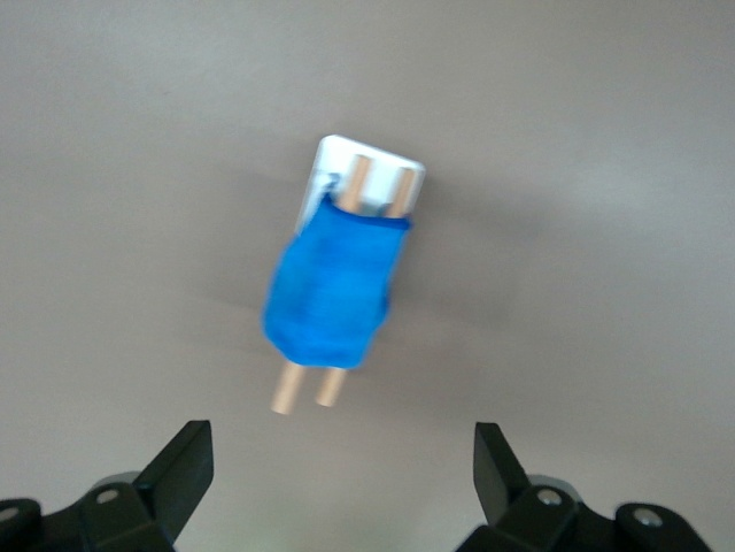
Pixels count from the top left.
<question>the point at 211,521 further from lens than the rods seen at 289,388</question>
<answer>Yes</answer>
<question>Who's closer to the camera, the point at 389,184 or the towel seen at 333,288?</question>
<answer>The towel seen at 333,288</answer>
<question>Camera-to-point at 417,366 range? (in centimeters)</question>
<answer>54.5cm</answer>
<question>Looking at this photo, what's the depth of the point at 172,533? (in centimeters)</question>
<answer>12.3cm</answer>
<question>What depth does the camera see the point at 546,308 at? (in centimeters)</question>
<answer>53.2cm</answer>
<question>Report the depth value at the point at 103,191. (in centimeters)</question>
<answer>45.2cm</answer>
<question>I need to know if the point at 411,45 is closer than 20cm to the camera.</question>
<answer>No</answer>
